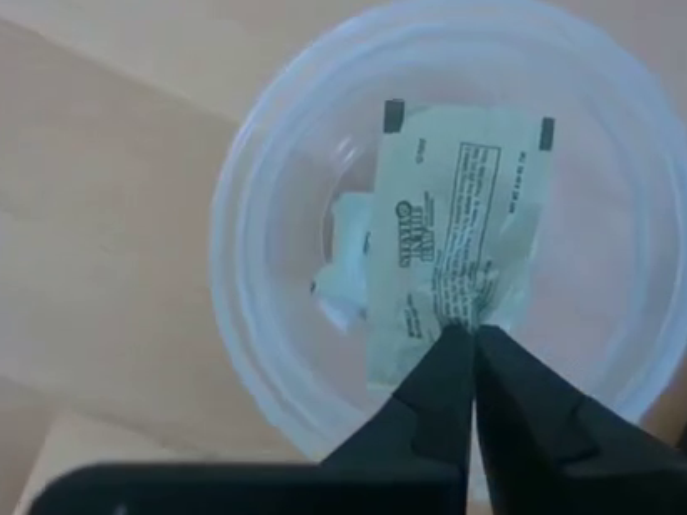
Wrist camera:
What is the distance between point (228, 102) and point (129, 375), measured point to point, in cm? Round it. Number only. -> 8
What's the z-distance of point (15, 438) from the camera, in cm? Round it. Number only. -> 17
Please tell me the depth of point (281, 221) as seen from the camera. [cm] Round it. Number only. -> 16
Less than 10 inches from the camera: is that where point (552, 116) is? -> Yes.
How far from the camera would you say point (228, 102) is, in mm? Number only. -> 158
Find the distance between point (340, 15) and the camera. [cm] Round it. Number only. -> 15
